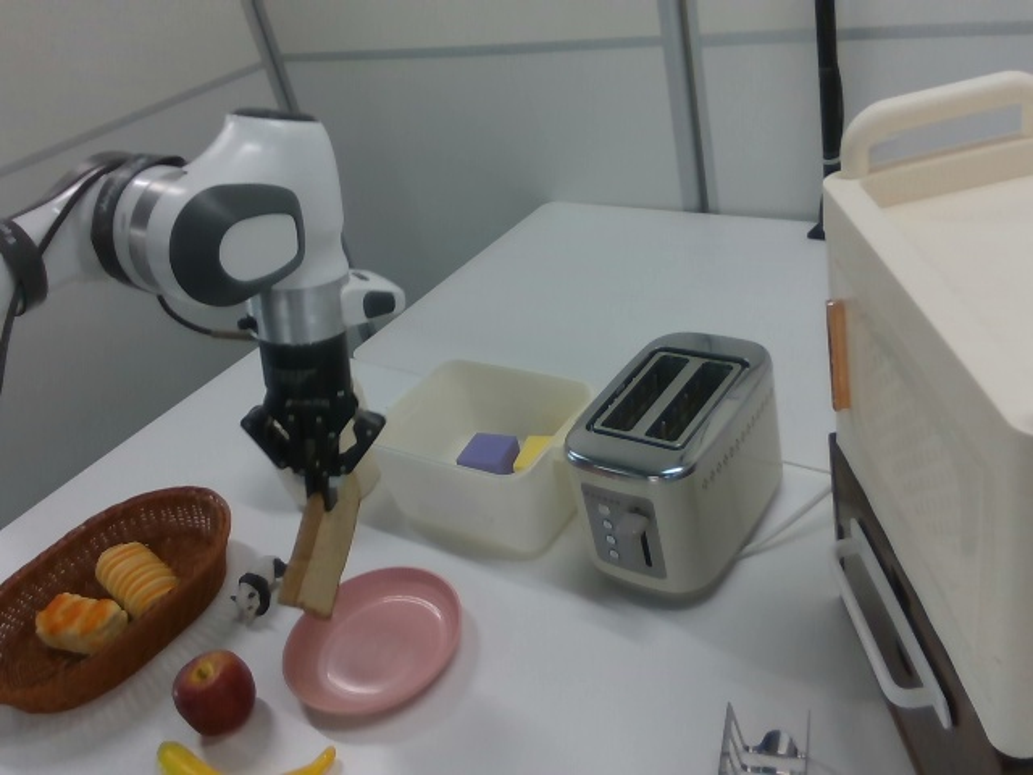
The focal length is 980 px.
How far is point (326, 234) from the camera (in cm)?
78.7
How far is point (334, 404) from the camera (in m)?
0.86
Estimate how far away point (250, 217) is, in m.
0.70
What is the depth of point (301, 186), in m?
0.76
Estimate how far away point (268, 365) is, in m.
0.83
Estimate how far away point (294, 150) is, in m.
0.74
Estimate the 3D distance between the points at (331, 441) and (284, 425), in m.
0.05
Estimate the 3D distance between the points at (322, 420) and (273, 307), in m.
0.12
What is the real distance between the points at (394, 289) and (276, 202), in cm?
15.3
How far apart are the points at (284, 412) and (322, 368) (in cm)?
7.2
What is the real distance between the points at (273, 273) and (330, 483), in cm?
24.4
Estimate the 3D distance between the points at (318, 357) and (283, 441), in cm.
12.5
